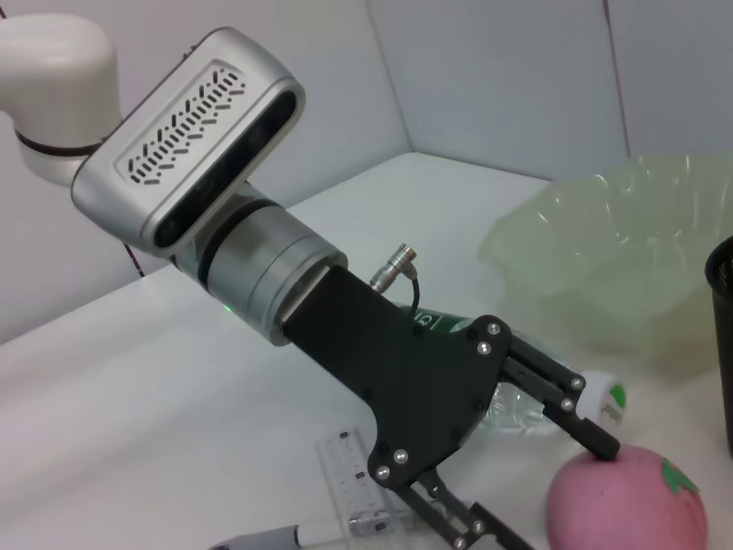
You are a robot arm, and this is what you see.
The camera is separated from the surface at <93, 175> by 9.6 inches.
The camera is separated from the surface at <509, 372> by 11.3 inches.
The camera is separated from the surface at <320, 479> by 16.7 inches.
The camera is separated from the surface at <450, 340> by 11.1 inches.
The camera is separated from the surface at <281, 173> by 35.0 inches.
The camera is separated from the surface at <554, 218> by 21.7 inches.
